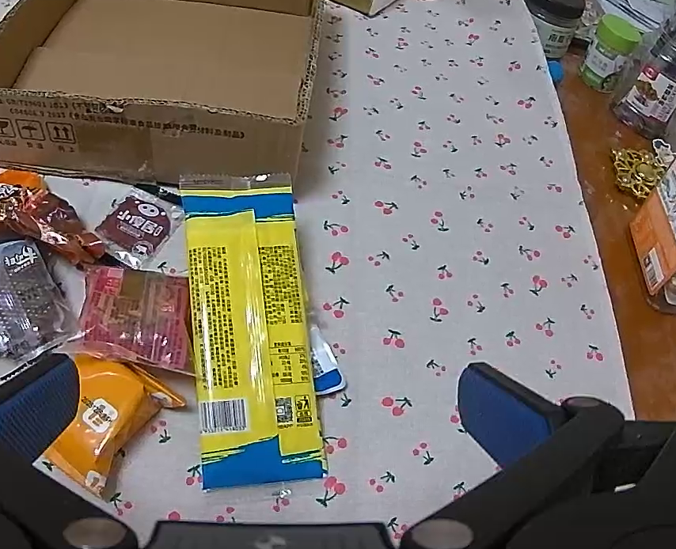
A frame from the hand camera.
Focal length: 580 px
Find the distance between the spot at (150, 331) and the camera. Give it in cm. 30.3 centimetres, roughly.
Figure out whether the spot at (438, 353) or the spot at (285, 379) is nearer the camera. I'd say the spot at (285, 379).
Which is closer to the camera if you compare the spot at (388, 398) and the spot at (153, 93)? The spot at (388, 398) is in front.
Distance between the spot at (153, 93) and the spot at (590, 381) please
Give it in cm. Roughly 39.5 centimetres in a straight line.
